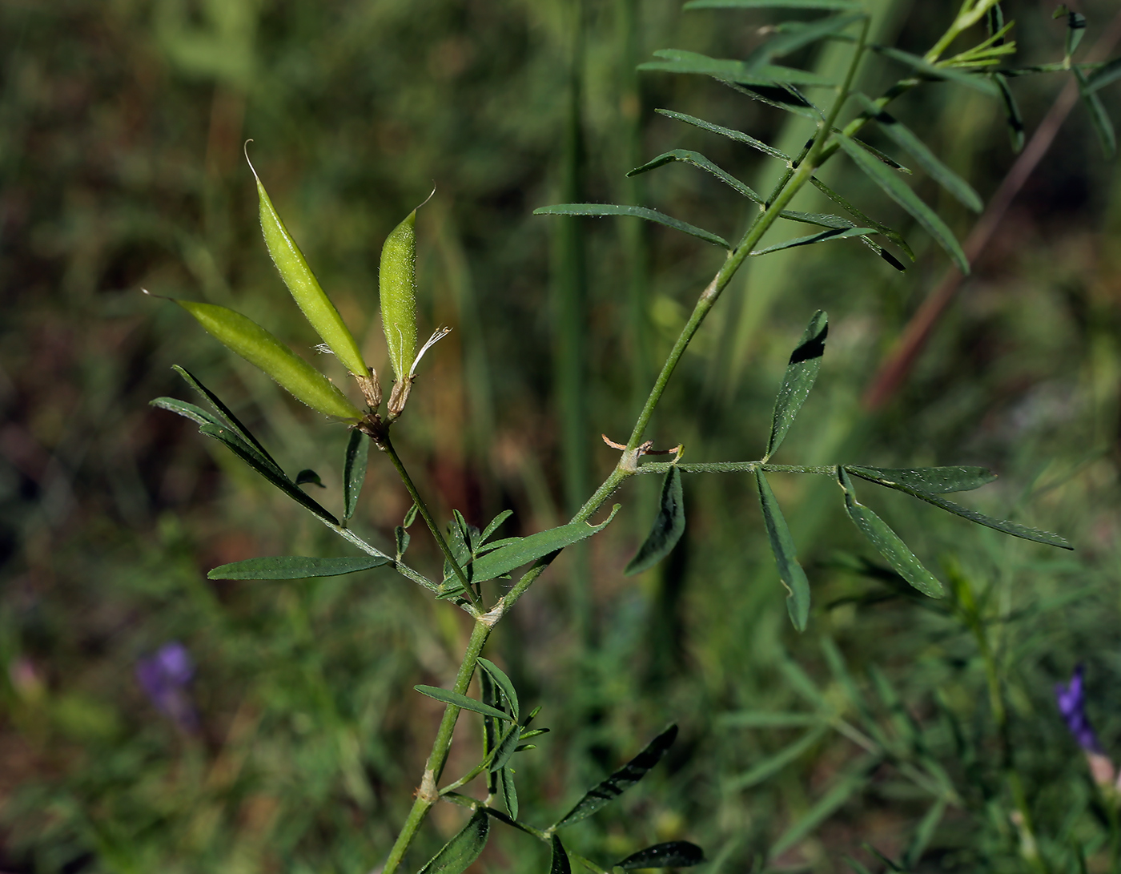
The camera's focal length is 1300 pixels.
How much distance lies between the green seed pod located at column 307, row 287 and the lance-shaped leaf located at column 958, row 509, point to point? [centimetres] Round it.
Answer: 7 cm
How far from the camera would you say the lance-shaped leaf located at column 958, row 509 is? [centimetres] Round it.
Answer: 13 cm
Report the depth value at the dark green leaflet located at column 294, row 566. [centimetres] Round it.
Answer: 13 cm
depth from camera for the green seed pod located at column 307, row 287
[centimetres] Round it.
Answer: 13 cm
